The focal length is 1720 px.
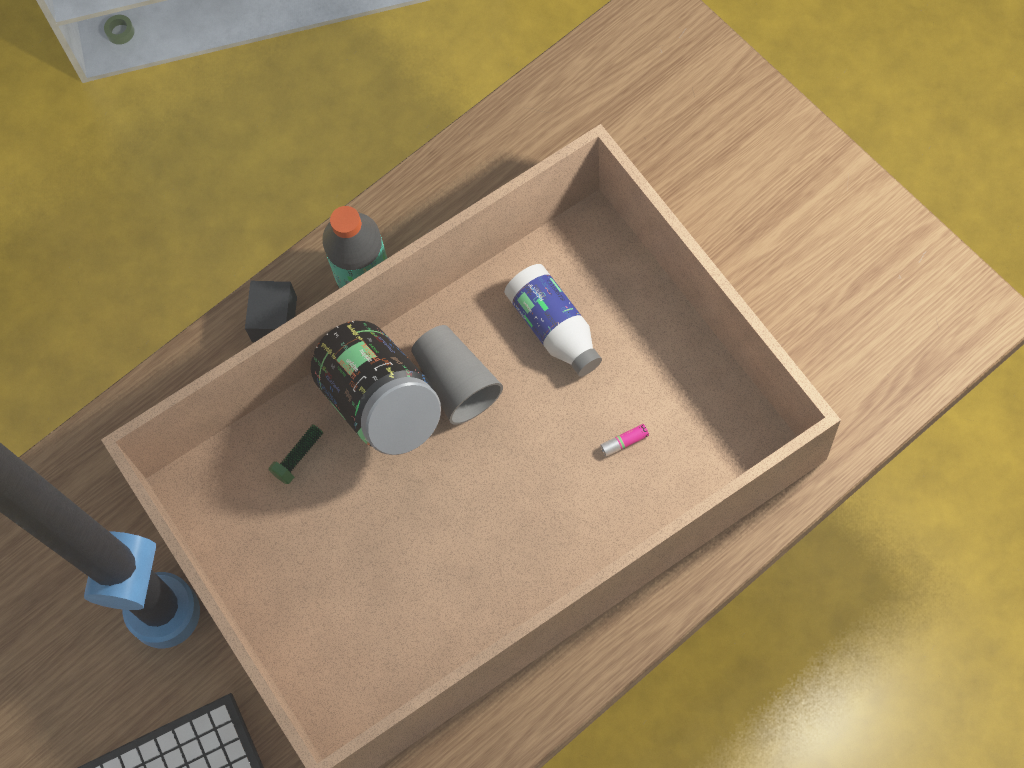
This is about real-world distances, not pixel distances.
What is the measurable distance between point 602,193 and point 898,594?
103.9 cm

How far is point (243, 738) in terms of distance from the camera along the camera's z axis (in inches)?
66.13

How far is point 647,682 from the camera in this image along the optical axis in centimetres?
260.2

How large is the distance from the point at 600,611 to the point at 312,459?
342mm

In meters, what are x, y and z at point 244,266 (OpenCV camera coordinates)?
(-0.451, -0.198, 2.894)

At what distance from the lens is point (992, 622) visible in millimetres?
2605

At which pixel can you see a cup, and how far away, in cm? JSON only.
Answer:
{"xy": [455, 374], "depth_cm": 174.9}

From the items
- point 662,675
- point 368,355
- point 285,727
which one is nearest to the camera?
point 285,727

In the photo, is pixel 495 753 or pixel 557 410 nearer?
pixel 495 753

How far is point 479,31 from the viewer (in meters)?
3.033

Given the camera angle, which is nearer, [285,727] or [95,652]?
[285,727]

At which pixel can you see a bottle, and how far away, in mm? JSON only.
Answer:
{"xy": [553, 318], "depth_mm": 1778}

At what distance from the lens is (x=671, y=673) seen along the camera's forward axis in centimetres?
260.5

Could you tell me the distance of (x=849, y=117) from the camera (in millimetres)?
2929

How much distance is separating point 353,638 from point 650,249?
520mm

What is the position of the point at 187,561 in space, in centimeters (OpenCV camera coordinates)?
(-30.9, 16.9, 163.7)

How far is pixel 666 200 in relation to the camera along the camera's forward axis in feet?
6.163

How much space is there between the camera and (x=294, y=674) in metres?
1.711

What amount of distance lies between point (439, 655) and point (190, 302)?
4.333 feet
